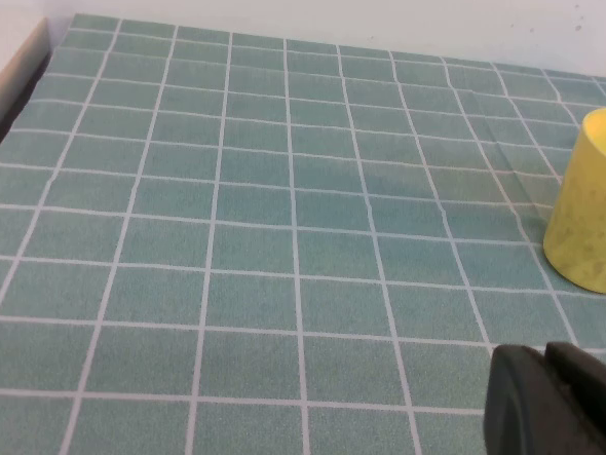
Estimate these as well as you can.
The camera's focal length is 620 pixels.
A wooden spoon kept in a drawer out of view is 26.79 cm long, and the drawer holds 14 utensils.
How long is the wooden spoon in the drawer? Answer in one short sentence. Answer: The wooden spoon is 26.79 cm long.
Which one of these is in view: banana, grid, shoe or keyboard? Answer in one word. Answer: Grid
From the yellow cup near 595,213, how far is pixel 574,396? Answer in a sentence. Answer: I'd say 26.2 cm.
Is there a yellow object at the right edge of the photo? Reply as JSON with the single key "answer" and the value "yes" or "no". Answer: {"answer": "yes"}
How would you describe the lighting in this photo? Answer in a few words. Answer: Bright and fairly even
